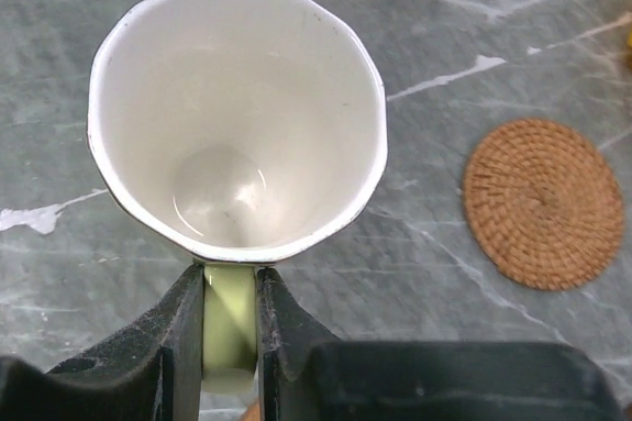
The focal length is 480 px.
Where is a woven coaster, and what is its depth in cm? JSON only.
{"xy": [543, 198], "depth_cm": 28.9}
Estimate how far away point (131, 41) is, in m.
0.134
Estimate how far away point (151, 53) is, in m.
0.141
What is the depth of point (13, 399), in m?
0.032
